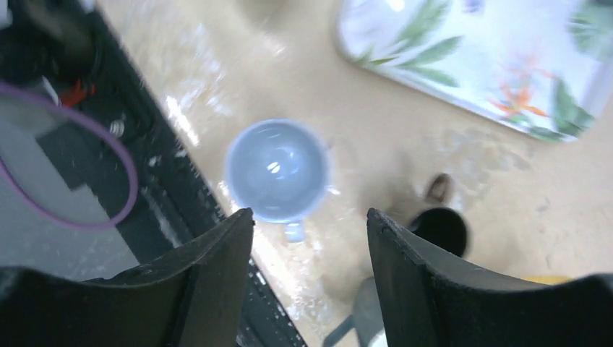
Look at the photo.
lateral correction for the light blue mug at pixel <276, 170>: Left
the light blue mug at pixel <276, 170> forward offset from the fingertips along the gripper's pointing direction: 0.143 m
